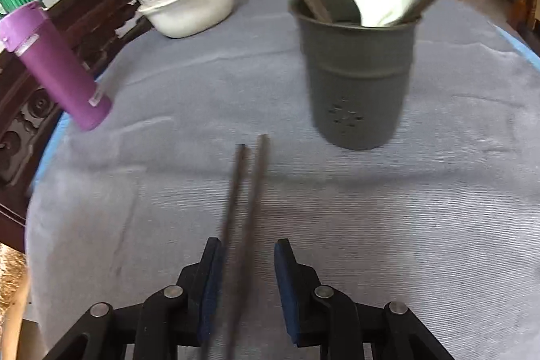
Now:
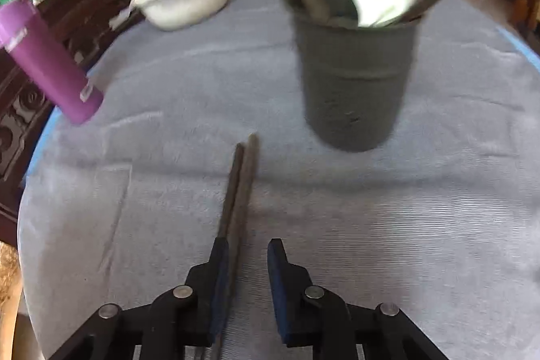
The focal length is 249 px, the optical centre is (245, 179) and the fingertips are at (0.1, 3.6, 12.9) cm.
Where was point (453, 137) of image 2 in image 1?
[455, 134]
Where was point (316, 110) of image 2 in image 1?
[322, 110]
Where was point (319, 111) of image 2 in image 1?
[325, 111]
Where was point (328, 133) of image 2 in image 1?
[334, 132]
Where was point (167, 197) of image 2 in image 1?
[179, 198]
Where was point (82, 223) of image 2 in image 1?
[92, 226]
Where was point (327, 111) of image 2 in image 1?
[332, 111]
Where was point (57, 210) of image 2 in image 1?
[66, 213]
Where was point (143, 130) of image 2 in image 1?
[155, 134]
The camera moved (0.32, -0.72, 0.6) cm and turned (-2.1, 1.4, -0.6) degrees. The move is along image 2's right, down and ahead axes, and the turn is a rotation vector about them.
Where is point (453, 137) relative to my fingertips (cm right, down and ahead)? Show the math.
In image 1: (455, 134)
Lens distortion: too large to triangulate
Estimated depth ≈ 14.6 cm
Right of the camera ≈ 16.8 cm
Down from the camera ≈ -3.4 cm
From the fingertips = (right, down, depth) - fingertips = (16.8, -3.4, 14.6) - (0.1, 3.6, 12.9) = (16.7, -7.0, 1.7) cm
Would closing now pinch that exact spot? no
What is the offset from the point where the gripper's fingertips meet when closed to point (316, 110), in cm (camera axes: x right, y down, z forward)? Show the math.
In image 1: (322, 110)
Lens distortion: small
With the camera's turn undone = (322, 110) rotated by (2.1, -1.4, 0.6) degrees = (317, 101)
Disparity in y = 101 - 110 = -9 px, too small to triangulate
Estimated depth ≈ 15.4 cm
Right of the camera ≈ 4.7 cm
Down from the camera ≈ -4.5 cm
From the fingertips = (right, down, depth) - fingertips = (4.7, -4.5, 15.4) - (0.1, 3.6, 12.9) = (4.6, -8.1, 2.5) cm
Would closing now pinch that exact spot? no
